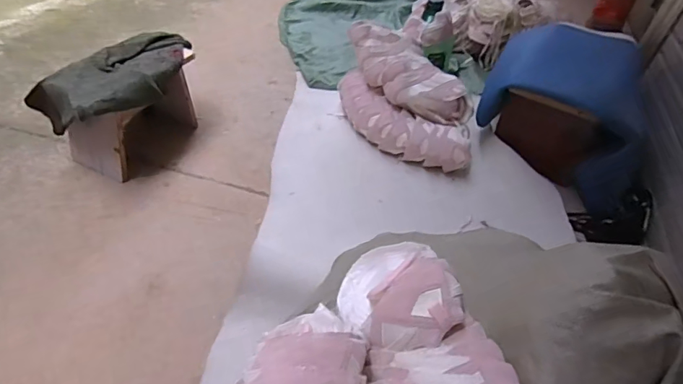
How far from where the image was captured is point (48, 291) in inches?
38.40

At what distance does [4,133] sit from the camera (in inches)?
51.89

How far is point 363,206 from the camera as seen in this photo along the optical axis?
1.268 m

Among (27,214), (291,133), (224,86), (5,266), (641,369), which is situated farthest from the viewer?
(224,86)

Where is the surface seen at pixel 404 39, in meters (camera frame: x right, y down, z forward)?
(0.186, -0.450, 1.389)

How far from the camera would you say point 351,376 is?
51.2 centimetres

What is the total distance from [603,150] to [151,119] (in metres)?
1.252

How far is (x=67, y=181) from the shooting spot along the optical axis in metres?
1.213

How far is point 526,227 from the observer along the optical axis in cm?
127.2

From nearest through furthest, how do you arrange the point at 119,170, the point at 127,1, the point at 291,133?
the point at 119,170
the point at 291,133
the point at 127,1

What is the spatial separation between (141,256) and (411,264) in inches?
27.16

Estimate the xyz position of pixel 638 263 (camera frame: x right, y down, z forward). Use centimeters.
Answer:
(40.0, 9.7, 63.4)

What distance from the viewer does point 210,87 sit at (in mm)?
1646

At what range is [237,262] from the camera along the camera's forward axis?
104.0 centimetres

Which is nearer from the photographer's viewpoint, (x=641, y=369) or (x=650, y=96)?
(x=641, y=369)

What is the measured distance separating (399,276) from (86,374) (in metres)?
0.639

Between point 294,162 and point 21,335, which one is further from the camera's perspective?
point 294,162

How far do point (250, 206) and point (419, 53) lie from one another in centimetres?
69.3

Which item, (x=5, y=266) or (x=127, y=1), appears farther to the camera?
(x=127, y=1)

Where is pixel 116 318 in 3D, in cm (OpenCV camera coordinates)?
(-44.6, 25.1, 93.5)

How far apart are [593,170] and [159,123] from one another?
1228mm

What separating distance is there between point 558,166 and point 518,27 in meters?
0.839

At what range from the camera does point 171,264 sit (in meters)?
1.022
